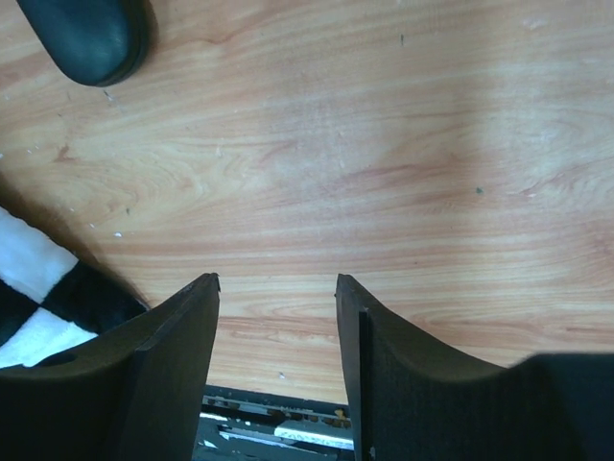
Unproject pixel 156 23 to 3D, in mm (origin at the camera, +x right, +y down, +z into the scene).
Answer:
(-87, -119, 232)

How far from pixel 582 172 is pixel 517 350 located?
0.102 metres

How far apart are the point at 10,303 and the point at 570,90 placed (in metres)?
0.360

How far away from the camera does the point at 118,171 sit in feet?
0.939

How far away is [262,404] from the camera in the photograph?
330 mm

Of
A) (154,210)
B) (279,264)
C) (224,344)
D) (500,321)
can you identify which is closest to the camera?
(500,321)

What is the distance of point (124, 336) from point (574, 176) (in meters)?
0.196

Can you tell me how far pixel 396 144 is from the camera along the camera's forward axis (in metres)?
0.212

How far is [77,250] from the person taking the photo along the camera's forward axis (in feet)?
1.101

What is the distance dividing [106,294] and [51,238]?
79 mm

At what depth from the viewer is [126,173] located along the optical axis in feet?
0.933

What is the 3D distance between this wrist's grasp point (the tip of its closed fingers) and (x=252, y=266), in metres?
0.129

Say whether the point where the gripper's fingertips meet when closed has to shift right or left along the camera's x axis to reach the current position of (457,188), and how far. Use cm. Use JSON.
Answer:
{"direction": "right", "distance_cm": 8.7}

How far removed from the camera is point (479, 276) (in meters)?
0.223

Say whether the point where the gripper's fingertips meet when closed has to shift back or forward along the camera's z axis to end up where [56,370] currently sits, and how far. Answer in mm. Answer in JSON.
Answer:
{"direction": "back", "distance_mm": 89}

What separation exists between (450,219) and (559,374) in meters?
0.193

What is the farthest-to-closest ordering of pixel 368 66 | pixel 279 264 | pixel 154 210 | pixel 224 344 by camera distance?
pixel 224 344 > pixel 154 210 > pixel 279 264 > pixel 368 66

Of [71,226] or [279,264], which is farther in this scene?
[71,226]

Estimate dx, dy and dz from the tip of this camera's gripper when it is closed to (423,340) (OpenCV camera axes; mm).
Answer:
(35, 4, -63)

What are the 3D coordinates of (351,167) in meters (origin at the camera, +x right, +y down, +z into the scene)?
(0.024, -0.034, 0.225)

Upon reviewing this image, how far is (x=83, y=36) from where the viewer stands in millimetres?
213

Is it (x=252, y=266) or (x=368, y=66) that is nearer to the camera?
(x=368, y=66)

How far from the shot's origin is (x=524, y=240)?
0.683 feet

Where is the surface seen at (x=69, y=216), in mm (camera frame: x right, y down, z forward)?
(-191, -11, 323)

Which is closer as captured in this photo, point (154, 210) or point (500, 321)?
point (500, 321)

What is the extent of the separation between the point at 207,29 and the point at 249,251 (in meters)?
0.134

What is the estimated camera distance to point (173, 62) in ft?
0.782
